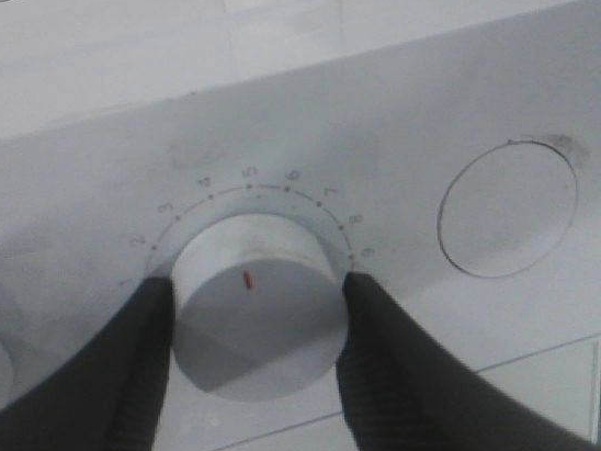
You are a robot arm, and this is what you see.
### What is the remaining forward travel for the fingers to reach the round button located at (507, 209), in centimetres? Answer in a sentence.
The approach-axis offset between the TCP and the round button located at (507, 209) is 1.5 cm.

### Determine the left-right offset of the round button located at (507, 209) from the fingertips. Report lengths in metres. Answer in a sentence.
The side offset from the fingertips to the round button located at (507, 209) works out to 0.060 m right.

